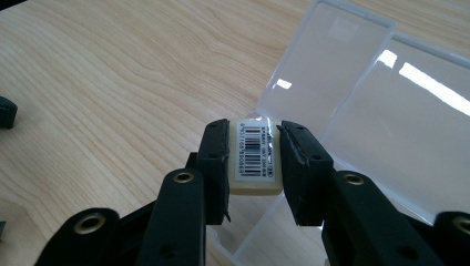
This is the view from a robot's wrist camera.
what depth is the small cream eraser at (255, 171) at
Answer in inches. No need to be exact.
Approximately 4 inches
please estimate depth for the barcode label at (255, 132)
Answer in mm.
Approximately 102 millimetres
